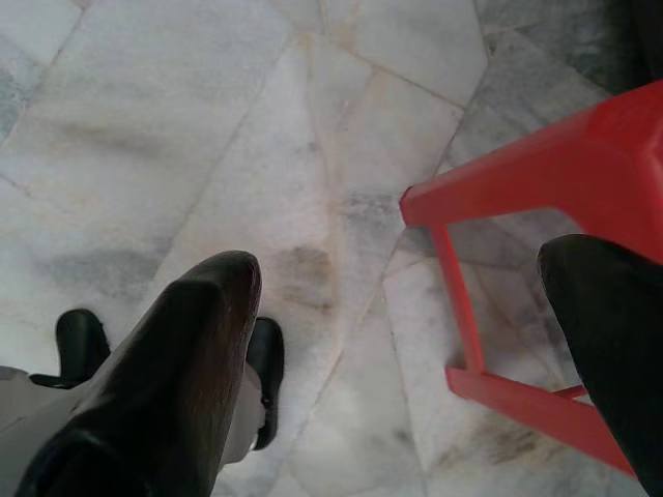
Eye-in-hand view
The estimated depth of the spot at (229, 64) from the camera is 68.5 centimetres.
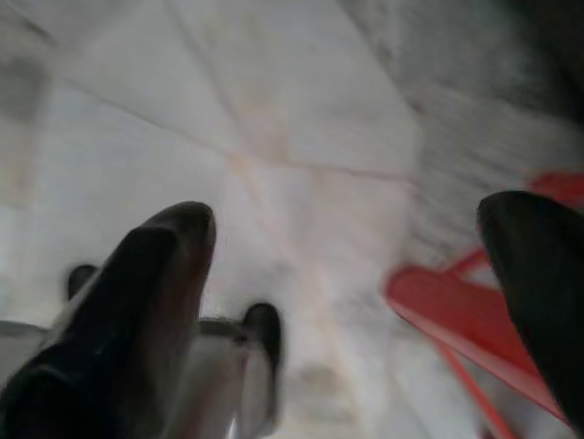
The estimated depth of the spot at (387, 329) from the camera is 64.3 centimetres.
